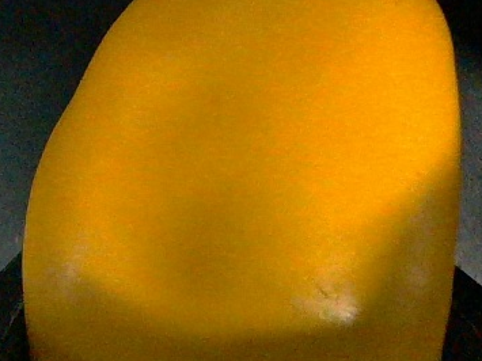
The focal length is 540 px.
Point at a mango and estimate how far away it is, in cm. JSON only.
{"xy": [250, 170], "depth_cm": 6.3}
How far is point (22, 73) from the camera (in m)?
0.118
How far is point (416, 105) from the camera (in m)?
0.066
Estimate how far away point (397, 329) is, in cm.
6.3
